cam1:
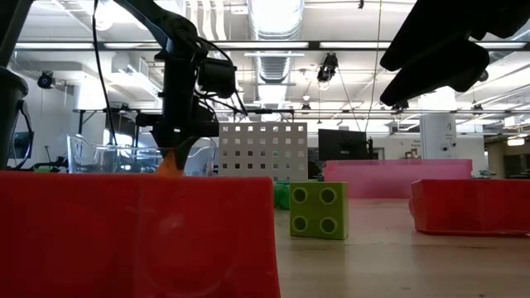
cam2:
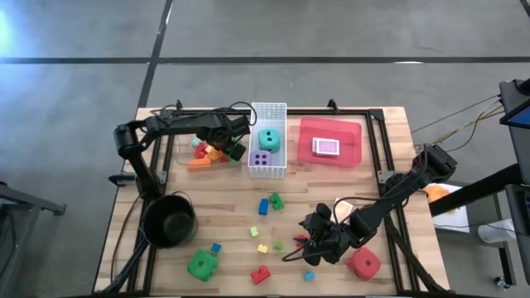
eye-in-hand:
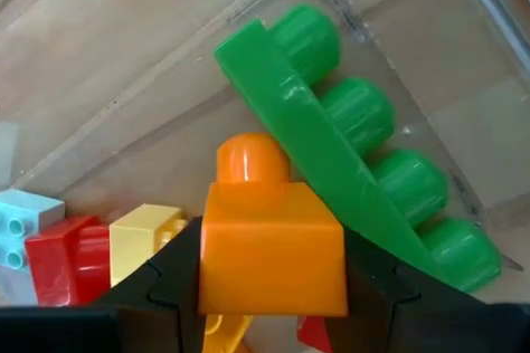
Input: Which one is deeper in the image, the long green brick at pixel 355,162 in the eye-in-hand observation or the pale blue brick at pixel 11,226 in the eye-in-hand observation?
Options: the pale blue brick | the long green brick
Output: the pale blue brick
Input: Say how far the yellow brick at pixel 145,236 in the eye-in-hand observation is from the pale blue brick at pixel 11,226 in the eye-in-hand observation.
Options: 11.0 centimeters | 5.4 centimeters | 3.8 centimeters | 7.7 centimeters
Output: 7.7 centimeters
